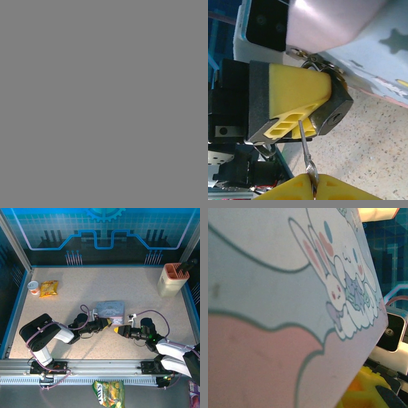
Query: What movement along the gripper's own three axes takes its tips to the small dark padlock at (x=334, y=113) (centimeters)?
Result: The move is 1.1 centimetres right, 2.6 centimetres up and 2.8 centimetres forward.
